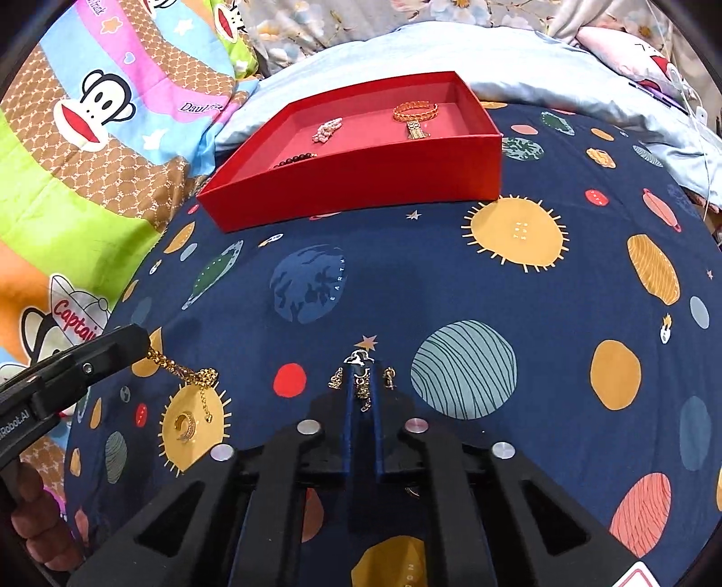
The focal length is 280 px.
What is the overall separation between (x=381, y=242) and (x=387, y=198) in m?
0.037

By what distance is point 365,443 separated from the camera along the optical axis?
11.1 cm

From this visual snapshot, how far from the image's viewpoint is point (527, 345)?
0.114m

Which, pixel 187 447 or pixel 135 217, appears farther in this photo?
pixel 135 217

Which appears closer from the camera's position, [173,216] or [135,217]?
[135,217]

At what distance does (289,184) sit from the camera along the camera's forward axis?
0.600ft

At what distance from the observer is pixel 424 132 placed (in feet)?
0.787

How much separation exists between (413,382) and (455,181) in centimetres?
12.7

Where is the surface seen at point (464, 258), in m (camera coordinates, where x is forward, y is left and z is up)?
(0.149, -0.057, 0.026)

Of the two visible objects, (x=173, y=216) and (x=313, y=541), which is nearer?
(x=313, y=541)

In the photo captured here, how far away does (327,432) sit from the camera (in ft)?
0.255

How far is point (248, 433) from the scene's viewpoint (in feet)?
0.420

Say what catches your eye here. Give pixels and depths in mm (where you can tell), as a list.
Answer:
- gold chain [181,368]
- gold ring [185,425]
- planet-print bedspread [406,280]: 152 mm
- small gold-and-dark trinket [361,361]: 133 mm

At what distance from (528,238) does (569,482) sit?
0.441ft

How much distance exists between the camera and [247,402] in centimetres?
13.8

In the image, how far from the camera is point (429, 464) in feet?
0.205

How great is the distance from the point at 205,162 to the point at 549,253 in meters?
0.509

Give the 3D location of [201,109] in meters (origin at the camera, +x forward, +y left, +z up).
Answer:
(0.425, 0.351, 0.425)
